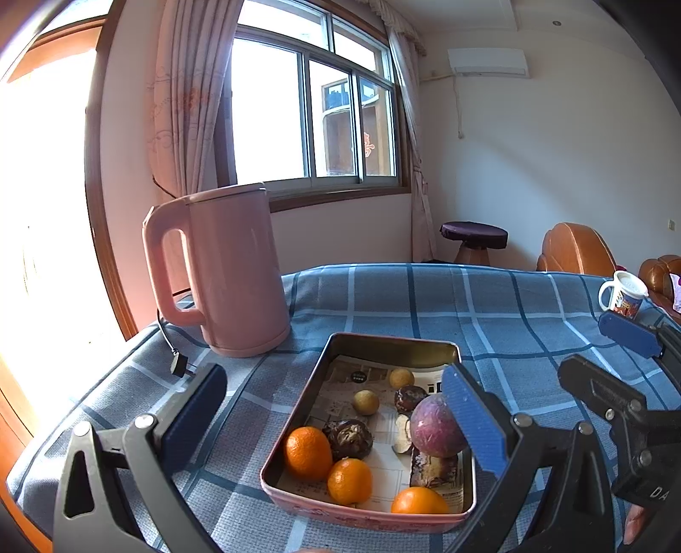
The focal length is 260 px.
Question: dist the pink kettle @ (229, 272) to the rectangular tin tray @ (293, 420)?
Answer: 19.7 cm

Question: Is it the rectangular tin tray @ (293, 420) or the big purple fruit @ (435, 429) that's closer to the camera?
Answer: the big purple fruit

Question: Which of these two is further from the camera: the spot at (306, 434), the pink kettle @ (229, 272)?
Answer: the pink kettle @ (229, 272)

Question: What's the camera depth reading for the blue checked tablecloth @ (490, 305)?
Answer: 39.2 cm

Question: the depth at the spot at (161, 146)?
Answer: 64.4 cm

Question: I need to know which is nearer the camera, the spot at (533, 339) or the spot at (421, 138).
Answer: the spot at (533, 339)

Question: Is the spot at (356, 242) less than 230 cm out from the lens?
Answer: yes

